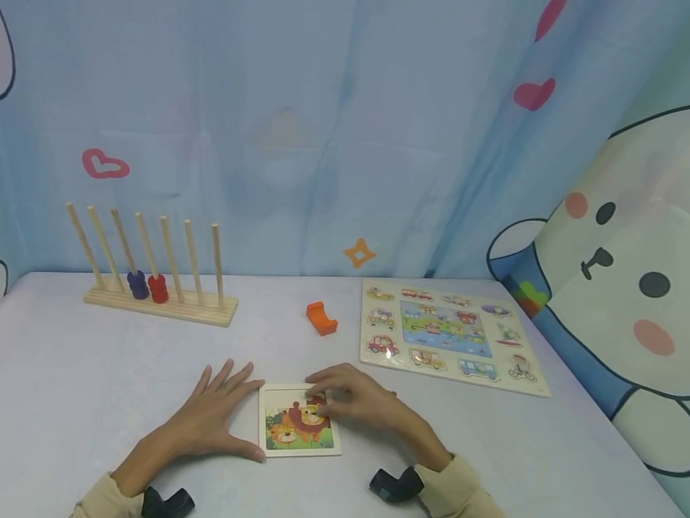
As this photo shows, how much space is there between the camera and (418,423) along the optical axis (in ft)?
1.52

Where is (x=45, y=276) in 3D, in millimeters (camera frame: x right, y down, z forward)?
(-574, 38, 594)

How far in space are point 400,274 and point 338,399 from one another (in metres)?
0.36

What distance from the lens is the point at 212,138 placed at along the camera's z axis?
516 millimetres

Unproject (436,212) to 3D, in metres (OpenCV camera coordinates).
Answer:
(0.164, -0.096, 0.691)

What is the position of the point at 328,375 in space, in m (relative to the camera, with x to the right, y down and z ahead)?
(-0.026, 0.193, 0.531)

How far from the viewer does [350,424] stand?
0.49 m

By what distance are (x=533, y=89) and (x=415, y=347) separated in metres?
0.49

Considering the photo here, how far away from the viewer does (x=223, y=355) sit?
556 mm

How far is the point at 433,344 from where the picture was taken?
2.161ft

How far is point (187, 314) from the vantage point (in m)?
0.60

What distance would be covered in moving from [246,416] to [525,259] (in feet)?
2.19

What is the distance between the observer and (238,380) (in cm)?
51.6

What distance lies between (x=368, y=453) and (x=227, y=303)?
350 mm

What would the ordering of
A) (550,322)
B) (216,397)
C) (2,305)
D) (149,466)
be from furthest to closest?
1. (550,322)
2. (2,305)
3. (216,397)
4. (149,466)

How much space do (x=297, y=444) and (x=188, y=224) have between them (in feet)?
1.23

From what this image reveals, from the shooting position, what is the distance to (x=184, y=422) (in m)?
0.42

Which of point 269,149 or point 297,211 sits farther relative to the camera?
point 297,211

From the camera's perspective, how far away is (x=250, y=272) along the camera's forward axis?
71.7 cm

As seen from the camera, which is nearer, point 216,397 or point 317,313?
point 216,397

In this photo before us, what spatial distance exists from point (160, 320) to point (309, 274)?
319 mm

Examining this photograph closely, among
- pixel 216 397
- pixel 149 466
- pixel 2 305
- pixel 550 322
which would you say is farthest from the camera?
pixel 550 322

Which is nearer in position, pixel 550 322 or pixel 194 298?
pixel 194 298
